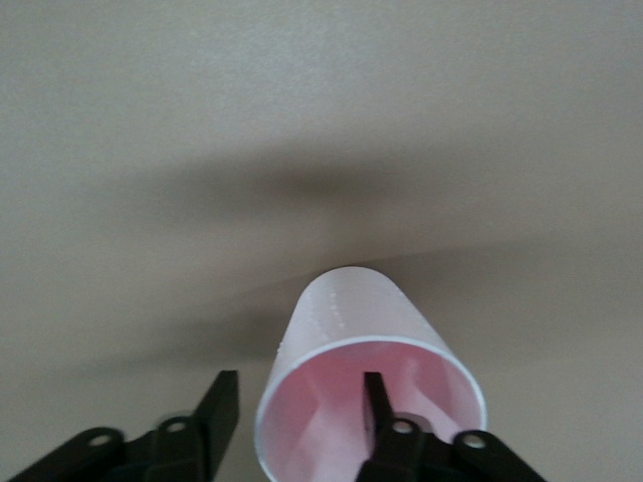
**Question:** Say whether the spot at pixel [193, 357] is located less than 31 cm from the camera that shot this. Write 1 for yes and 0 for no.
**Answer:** 1

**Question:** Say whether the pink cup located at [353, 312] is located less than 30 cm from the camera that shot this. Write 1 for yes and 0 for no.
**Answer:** 1

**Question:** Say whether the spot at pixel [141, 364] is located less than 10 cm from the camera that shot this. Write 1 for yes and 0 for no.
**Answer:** 0

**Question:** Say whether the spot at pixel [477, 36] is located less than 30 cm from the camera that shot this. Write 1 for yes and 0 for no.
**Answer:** 1

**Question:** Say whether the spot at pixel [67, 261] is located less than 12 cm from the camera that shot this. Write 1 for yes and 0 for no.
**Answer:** 0

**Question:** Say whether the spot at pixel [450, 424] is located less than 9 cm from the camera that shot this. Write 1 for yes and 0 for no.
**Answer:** 0

